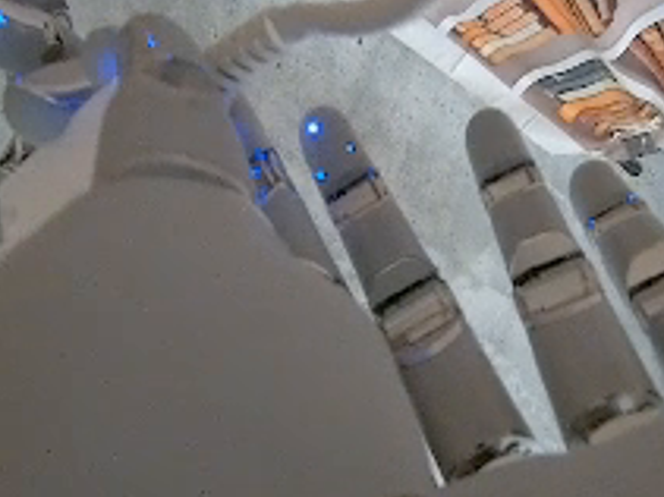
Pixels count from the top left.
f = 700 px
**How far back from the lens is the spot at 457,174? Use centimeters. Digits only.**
103.5

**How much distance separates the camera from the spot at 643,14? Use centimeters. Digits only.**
74.2

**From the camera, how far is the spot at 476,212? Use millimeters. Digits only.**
1044

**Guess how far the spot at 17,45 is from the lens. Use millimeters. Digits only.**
168

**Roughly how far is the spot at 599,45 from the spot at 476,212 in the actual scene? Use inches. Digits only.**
11.9

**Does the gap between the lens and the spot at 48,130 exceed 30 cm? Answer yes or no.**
No

